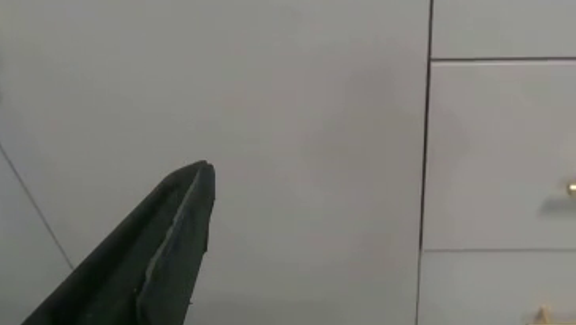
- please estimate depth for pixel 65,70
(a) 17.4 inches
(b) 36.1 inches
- a
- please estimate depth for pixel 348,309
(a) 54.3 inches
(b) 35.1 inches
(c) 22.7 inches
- c
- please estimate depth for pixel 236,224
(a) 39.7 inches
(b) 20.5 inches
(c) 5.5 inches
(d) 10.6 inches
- b
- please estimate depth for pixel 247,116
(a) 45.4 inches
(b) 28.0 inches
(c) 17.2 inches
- c
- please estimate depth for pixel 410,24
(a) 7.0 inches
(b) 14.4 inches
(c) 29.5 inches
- b
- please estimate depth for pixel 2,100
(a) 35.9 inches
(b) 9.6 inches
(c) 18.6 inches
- c
